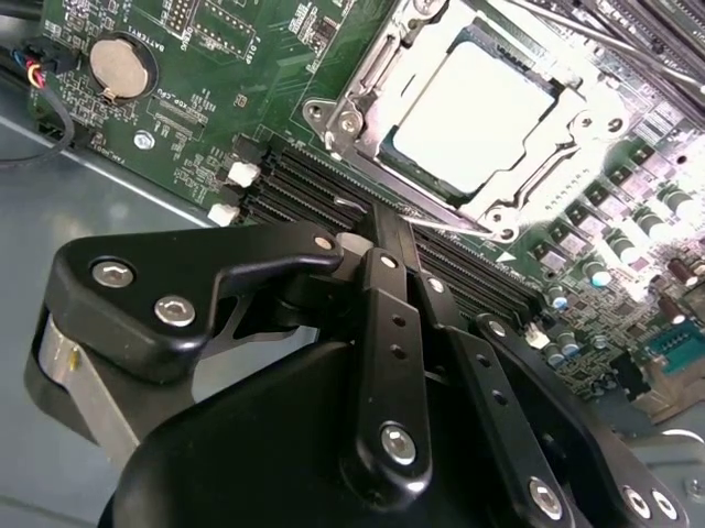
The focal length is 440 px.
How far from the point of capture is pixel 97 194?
0.17 meters

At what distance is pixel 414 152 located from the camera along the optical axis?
0.16 metres

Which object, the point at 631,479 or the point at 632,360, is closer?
the point at 631,479

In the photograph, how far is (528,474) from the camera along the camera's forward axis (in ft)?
0.22

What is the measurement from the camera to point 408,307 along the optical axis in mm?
100

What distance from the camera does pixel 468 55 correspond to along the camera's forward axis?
14.0 centimetres

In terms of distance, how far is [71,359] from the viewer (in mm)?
73

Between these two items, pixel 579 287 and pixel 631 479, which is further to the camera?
pixel 579 287

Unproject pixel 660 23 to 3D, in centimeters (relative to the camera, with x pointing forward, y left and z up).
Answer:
(13.7, -9.8, 7.6)

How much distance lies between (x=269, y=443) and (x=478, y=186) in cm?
13.3

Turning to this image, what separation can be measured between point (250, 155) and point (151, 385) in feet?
0.33

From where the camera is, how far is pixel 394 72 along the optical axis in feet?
0.48

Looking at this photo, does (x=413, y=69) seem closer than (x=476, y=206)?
Yes

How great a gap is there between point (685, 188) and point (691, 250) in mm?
32

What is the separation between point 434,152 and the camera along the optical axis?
0.523 ft

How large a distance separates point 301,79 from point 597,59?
3.97 inches

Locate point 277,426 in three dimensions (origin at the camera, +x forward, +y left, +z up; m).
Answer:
(0.065, 0.011, -0.024)

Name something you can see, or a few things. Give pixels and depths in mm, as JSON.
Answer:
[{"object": "motherboard socket", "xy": [364, 83], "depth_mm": 149}]
